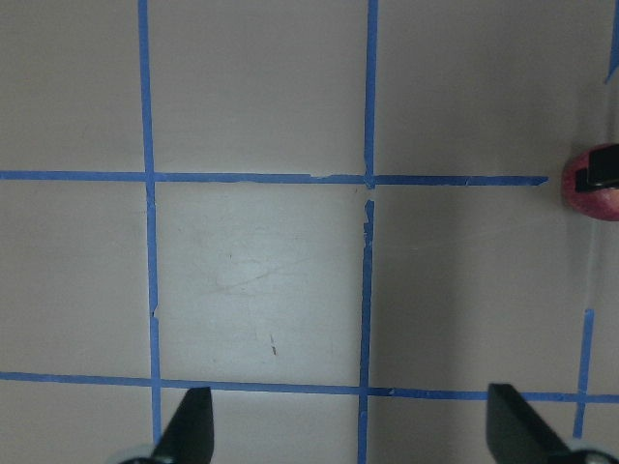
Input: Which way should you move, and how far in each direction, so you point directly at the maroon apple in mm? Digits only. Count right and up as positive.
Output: 257, 58
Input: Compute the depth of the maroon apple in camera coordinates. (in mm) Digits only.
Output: 421
